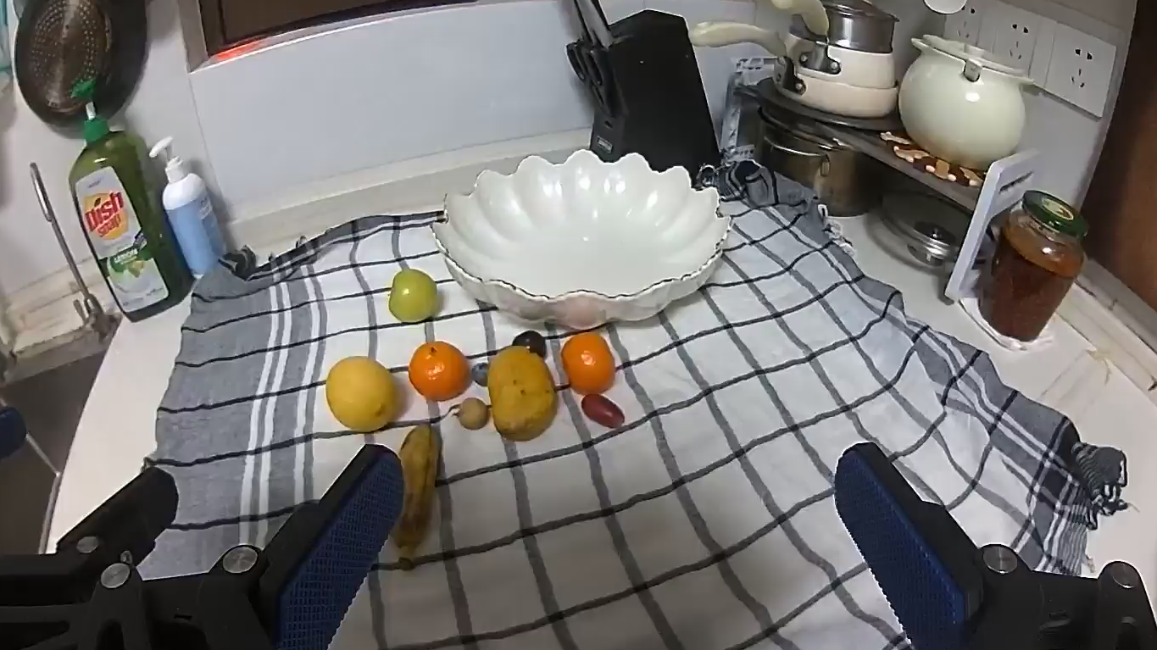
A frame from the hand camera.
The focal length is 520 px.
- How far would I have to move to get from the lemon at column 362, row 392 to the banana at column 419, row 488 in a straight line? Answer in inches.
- About 3.3 in, straight-line.
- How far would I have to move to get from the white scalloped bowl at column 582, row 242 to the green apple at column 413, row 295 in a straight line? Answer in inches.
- About 7.9 in, straight-line.
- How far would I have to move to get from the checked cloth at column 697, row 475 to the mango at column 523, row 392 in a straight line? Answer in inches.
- About 5.3 in, straight-line.
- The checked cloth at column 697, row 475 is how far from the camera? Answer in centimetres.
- 34.3 cm or so.
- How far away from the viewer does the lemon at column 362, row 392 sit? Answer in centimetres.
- Maybe 33.7 cm.
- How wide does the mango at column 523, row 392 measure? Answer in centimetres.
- Close to 4.7 cm.
